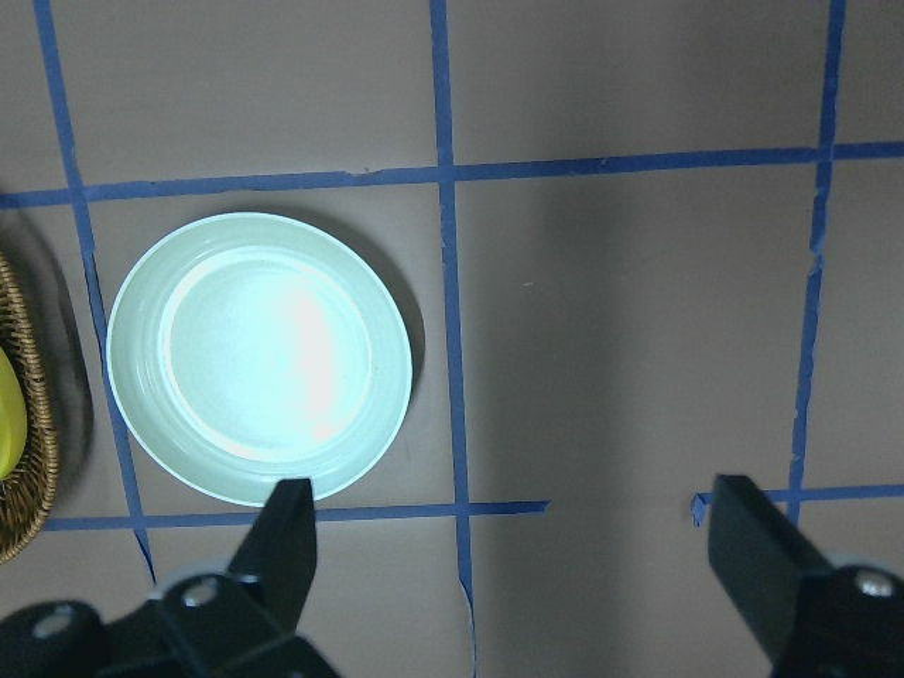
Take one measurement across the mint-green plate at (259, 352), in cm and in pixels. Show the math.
Real size ~ 19.5 cm
Edges: (109, 375), (406, 340)
Size in the image = sqrt((406 - 109)**2 + (375 - 340)**2) = 299 px
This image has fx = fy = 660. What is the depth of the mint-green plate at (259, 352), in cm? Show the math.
Distance = focal length * real size / size in the image = 660 * 19.5 / 299 = 43.0 cm
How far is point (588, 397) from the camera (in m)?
0.457
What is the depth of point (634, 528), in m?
0.483
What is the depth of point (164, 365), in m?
0.444
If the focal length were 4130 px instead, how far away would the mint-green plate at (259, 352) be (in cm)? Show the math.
Distance = focal length * real size / size in the image = 4130 * 19.5 / 299 = 269.3 cm
